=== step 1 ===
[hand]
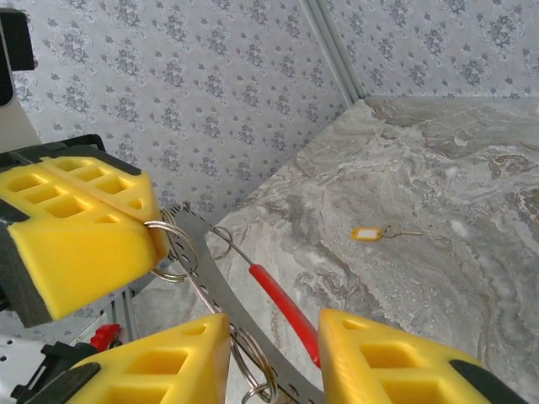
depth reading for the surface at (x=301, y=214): 0.593 metres
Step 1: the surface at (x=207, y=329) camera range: 0.079 metres
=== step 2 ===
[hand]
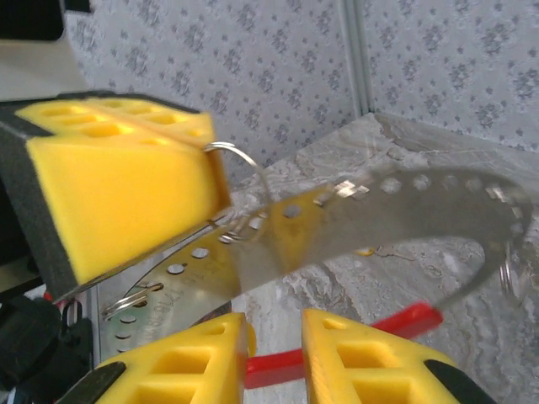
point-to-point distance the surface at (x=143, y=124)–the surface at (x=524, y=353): 0.388 metres
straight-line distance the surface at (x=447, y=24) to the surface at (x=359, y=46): 0.225 metres
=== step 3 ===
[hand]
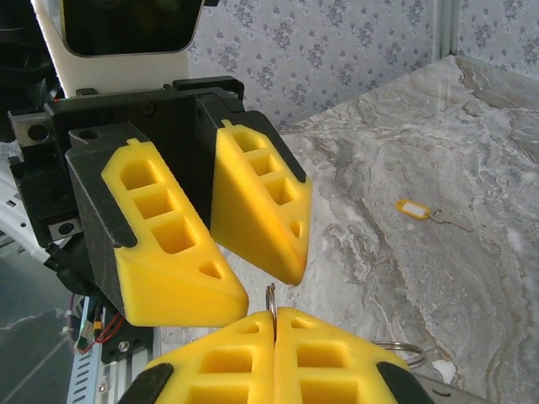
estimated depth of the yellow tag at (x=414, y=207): 0.452 metres
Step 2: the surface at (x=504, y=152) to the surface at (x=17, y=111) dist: 0.653 metres
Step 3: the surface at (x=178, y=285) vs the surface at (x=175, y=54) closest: the surface at (x=178, y=285)
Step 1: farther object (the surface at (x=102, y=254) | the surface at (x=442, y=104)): the surface at (x=442, y=104)
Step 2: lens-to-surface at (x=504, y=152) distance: 0.548 metres
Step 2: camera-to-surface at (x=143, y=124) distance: 0.086 metres
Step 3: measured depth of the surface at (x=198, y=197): 0.155 metres
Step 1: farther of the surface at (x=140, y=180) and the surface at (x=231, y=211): the surface at (x=231, y=211)
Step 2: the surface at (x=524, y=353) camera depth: 0.308 metres
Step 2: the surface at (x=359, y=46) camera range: 0.766 metres
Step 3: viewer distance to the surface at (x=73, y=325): 0.491 metres
